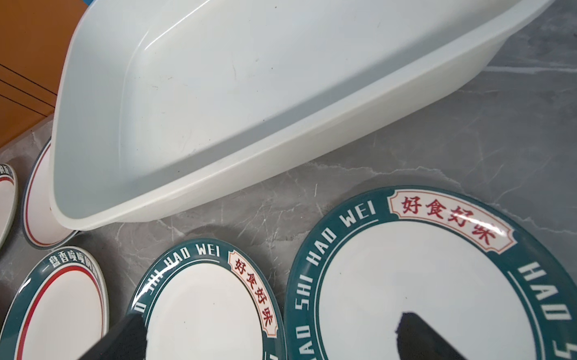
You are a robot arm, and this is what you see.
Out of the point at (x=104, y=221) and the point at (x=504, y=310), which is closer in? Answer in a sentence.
That's the point at (x=504, y=310).
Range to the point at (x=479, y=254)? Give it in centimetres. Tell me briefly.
Approximately 19.6 cm.
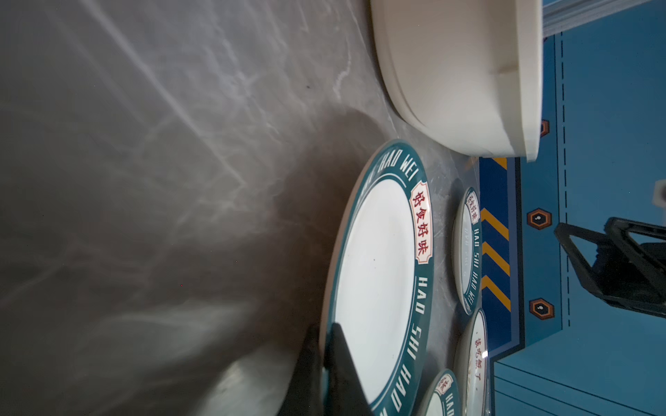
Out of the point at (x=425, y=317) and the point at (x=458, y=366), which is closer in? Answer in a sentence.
That's the point at (x=425, y=317).
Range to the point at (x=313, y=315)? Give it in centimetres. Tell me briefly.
Approximately 12.2 cm.
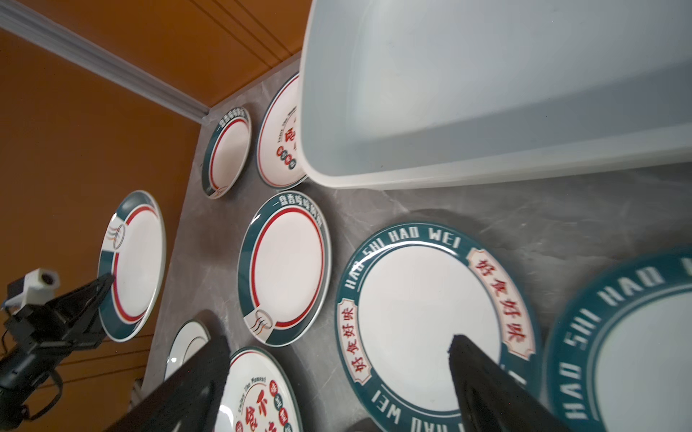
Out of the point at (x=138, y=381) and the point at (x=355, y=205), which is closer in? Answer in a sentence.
That's the point at (x=355, y=205).
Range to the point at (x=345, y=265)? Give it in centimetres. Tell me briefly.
Approximately 30.3 cm.
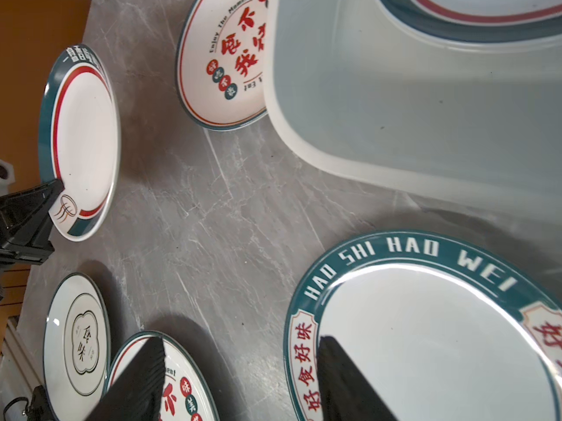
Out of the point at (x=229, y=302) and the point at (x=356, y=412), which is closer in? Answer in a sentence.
That's the point at (x=356, y=412).
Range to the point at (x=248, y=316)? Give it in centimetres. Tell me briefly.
Approximately 29.3 cm.
